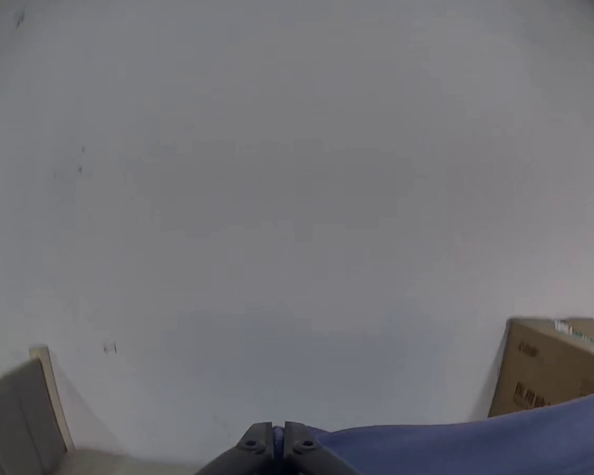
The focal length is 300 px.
please estimate depth for pixel (485, 103)
Measure in centimetres. A rough figure will do. Tell me briefly.
That's 82 centimeters.
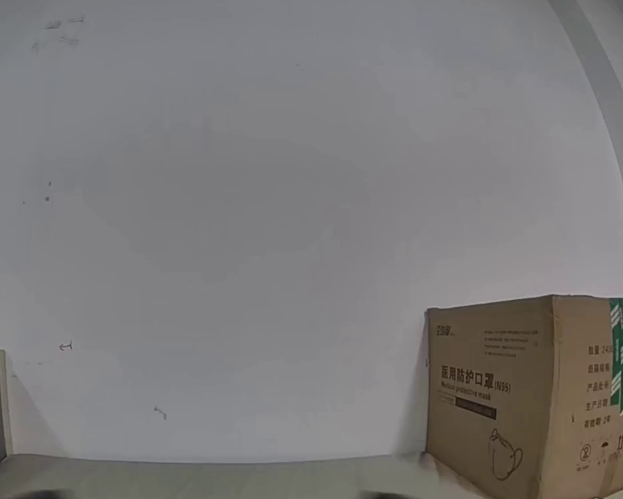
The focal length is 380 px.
please estimate depth for pixel (42, 22)
Measure in centimetres. A rough figure will do. Tell me briefly.
That's 131 centimeters.
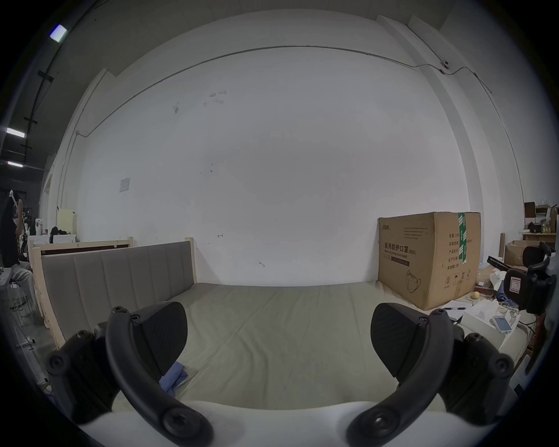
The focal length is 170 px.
please estimate depth for pixel (210, 244)
Measure in centimetres. A rough figure will do. Tell me briefly.
That's 126 centimeters.
